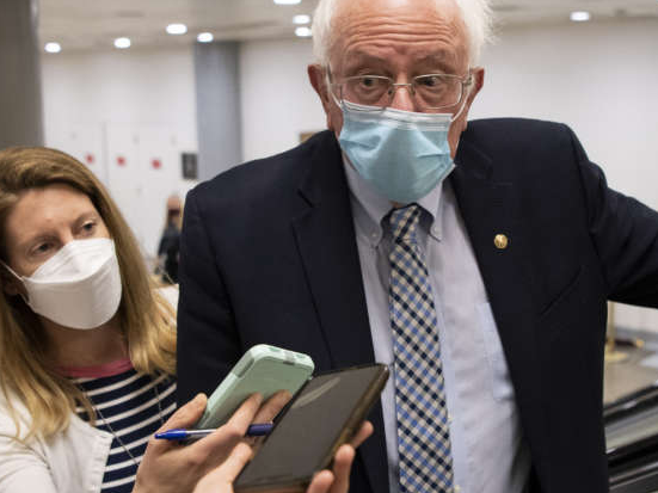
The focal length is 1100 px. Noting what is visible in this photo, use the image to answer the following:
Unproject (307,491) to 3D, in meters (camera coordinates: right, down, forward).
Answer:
(-0.02, 0.27, 1.19)

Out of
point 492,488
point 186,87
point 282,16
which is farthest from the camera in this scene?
point 186,87

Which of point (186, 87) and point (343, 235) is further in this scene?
point (186, 87)

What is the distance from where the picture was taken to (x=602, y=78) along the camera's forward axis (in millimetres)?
12568

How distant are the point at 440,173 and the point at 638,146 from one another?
429 inches

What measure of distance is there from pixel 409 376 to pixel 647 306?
2.02 ft

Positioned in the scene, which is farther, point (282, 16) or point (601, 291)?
point (282, 16)

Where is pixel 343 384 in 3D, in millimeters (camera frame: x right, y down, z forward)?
(19, 179, 1407)

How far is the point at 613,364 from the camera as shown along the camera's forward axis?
11.8 m

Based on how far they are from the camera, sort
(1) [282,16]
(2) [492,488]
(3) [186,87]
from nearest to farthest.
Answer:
(2) [492,488]
(1) [282,16]
(3) [186,87]

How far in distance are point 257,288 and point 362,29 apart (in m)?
0.49

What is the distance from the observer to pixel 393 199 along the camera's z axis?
1.97m

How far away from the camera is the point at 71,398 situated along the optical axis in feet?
7.78

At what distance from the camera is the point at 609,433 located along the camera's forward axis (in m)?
3.53

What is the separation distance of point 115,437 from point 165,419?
0.11 metres

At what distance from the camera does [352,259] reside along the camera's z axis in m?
1.97

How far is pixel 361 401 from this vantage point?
132cm

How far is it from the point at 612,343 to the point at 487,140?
10876 millimetres

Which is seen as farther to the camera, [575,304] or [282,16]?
[282,16]

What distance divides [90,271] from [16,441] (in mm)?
378

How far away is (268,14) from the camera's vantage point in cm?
1124

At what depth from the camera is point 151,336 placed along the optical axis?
2.46m

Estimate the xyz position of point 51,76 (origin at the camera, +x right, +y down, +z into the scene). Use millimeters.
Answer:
(-4986, -3049, 20248)
